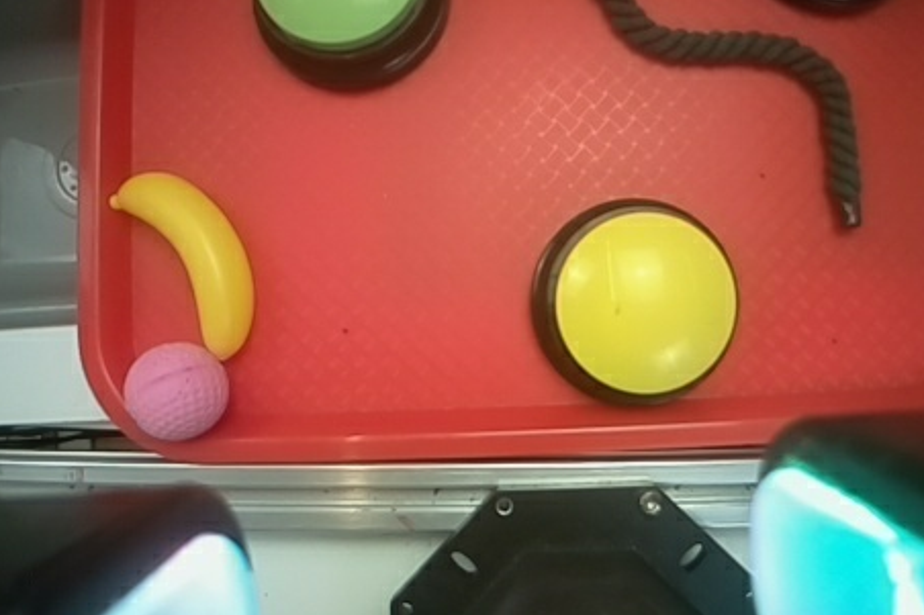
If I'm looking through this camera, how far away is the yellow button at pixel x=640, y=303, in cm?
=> The camera is 26.2 cm from the yellow button at pixel x=640, y=303.
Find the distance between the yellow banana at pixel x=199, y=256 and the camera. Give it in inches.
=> 11.2 in.
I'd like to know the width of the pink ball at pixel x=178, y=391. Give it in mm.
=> Approximately 42 mm.
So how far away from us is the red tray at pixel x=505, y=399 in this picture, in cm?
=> It's about 29.4 cm away.
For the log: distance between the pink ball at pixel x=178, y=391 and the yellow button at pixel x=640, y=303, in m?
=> The distance is about 0.190 m.
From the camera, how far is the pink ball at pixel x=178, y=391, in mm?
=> Roughly 271 mm from the viewpoint.
